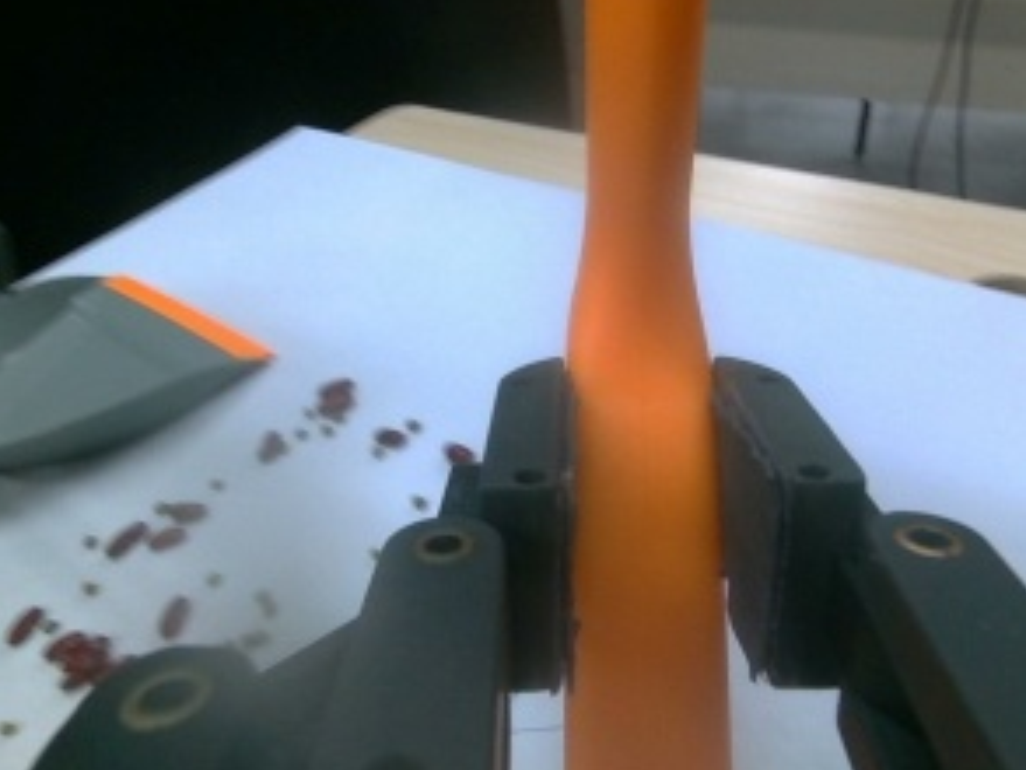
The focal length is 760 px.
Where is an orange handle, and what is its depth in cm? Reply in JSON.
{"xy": [646, 708], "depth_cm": 8.7}
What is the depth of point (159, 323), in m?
0.425
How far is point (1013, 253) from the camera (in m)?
0.381
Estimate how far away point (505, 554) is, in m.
0.076
